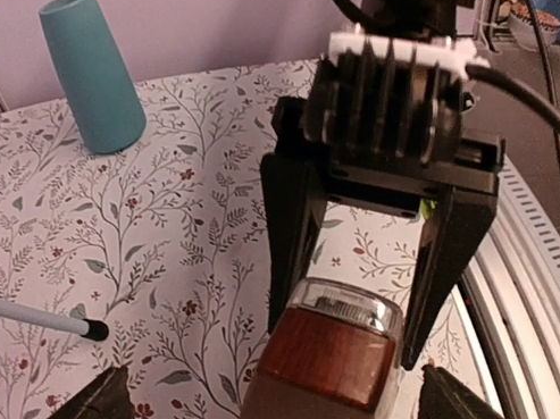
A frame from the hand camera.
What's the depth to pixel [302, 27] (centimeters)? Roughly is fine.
64
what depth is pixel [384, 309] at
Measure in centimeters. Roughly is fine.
12
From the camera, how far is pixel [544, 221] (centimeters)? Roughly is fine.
37
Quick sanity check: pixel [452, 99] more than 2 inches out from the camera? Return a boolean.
True
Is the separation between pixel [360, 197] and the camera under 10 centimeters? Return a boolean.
False
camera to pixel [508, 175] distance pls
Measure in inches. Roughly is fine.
17
